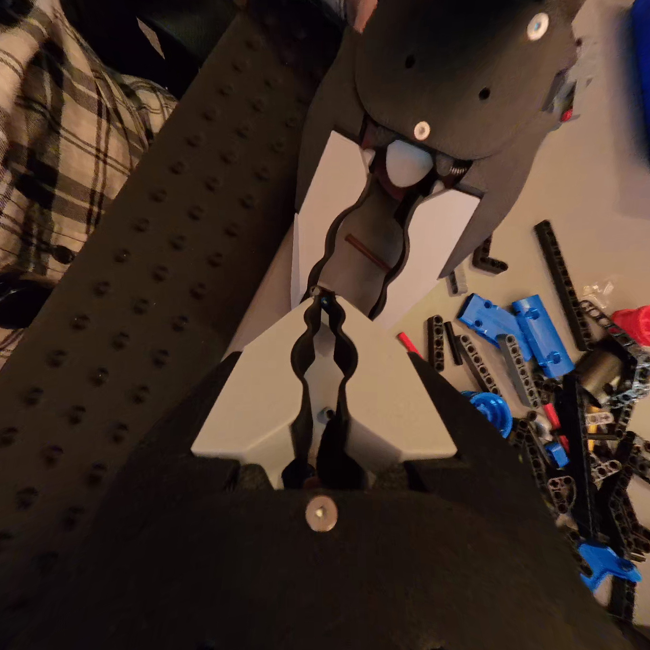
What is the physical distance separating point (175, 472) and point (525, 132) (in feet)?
0.532

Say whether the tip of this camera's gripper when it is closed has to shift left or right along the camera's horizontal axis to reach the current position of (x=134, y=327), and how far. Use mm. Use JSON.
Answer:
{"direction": "left", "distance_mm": 108}

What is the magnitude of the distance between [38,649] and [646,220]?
1.281ft

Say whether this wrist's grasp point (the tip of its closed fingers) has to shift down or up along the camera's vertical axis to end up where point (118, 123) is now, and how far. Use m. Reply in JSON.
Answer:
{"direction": "up", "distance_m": 0.133}

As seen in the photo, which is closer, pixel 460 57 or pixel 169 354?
pixel 460 57

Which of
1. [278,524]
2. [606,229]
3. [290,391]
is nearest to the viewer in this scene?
[278,524]

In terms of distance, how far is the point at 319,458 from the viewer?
17.2 cm

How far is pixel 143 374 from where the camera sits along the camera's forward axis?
15.0 cm

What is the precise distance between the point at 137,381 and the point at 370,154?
169 millimetres

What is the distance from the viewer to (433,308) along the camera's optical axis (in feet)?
0.648

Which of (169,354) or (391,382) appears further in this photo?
(169,354)

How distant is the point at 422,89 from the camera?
10.6 cm

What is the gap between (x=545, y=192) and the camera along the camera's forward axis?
22.4cm

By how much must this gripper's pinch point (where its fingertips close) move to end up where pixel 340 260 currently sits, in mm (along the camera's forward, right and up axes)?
(42, 10, 31)

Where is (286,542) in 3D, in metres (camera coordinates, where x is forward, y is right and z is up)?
(0.046, -0.006, -0.036)

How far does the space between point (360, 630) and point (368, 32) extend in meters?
0.166

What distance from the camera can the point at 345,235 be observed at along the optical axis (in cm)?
19.8

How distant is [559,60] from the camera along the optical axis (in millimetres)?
94

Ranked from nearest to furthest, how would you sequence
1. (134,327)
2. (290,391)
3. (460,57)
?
(290,391)
(460,57)
(134,327)

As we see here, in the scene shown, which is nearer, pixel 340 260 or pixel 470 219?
pixel 470 219

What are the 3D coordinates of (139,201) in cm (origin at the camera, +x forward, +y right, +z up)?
(16.5, -11.2, 7.5)

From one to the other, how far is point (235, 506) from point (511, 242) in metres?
0.250

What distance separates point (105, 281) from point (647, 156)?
0.438 m

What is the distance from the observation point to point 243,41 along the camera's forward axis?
0.190 metres

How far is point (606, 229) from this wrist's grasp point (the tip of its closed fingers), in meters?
0.251

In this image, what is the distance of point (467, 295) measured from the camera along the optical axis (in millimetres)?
202

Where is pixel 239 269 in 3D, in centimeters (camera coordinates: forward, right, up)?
(16.9, -5.3, 3.4)
